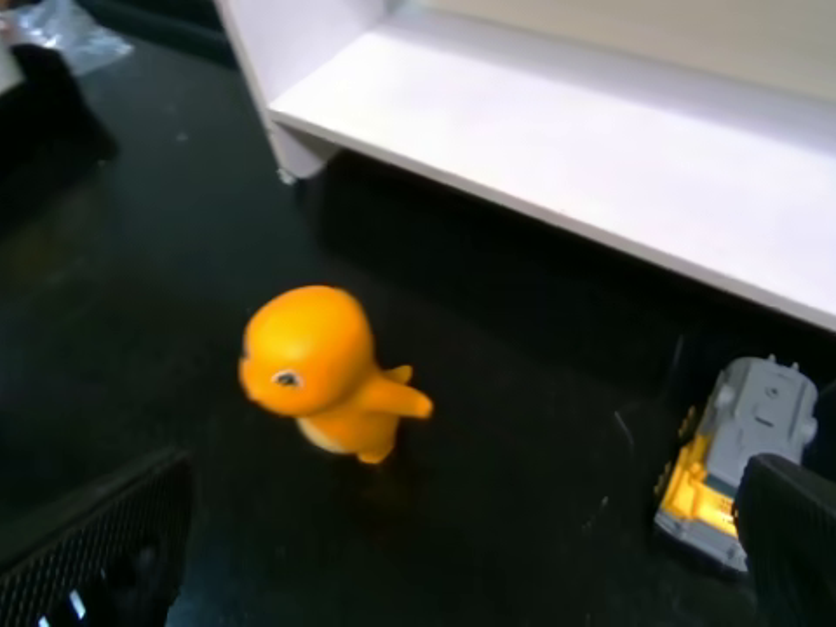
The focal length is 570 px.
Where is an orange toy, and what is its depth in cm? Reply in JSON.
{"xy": [316, 380], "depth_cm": 27.3}
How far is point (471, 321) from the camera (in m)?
0.434
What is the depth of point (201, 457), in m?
0.383
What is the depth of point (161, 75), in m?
0.717
